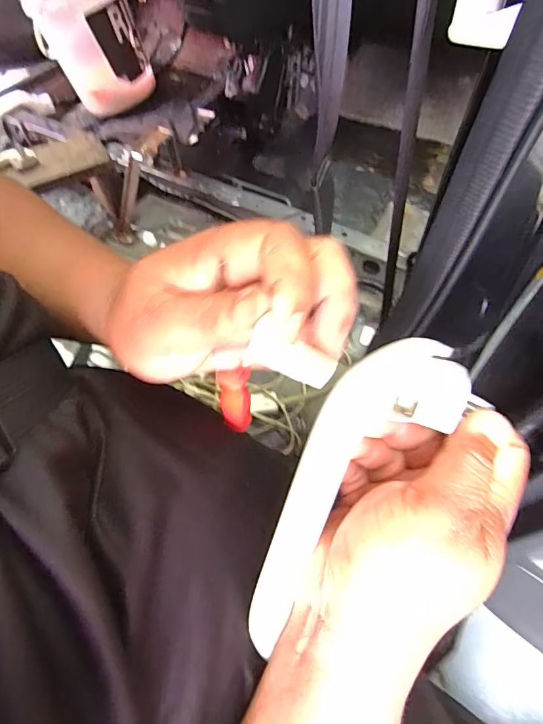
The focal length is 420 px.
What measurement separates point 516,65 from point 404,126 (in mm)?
1341

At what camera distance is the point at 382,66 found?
1.275m

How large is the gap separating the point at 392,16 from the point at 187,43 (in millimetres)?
863

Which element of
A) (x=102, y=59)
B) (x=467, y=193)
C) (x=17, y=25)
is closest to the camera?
(x=467, y=193)

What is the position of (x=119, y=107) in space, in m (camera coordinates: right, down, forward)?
(-0.526, -0.880, 1.448)

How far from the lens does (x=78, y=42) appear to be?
4.262 ft

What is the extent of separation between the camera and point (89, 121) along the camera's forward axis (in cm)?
146.7

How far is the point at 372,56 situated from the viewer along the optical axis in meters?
1.273

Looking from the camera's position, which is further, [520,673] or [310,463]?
[520,673]

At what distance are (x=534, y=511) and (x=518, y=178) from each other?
289 millimetres

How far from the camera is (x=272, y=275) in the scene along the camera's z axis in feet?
0.554

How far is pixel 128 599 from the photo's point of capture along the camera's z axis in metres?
0.192

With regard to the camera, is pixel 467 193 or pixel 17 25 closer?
pixel 467 193

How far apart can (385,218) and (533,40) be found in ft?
3.659

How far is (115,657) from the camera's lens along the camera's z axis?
17.7 centimetres

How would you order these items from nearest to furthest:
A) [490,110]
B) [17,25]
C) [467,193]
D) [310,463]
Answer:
[310,463] → [490,110] → [467,193] → [17,25]

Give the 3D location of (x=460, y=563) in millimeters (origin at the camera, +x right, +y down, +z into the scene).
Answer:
(74, 80, 165)

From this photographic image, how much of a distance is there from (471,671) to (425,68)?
1.550 m

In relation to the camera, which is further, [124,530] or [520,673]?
[520,673]

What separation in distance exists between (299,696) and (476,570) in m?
0.092

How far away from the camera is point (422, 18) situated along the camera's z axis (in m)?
1.069

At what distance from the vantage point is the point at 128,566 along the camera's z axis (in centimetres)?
19.8

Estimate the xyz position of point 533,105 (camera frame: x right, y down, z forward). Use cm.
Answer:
(13.3, -13.0, 21.3)
